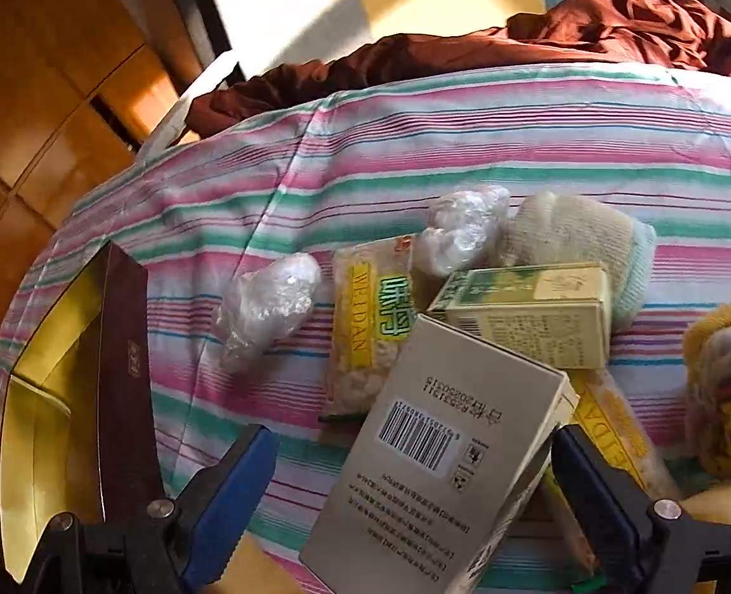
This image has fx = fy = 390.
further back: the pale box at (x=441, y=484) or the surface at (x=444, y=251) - the surface at (x=444, y=251)
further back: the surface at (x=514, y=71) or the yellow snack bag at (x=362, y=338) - the surface at (x=514, y=71)
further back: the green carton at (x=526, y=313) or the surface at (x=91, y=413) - the surface at (x=91, y=413)
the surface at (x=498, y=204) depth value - 17.4cm
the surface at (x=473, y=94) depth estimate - 28.7cm
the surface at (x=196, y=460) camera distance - 20.9cm
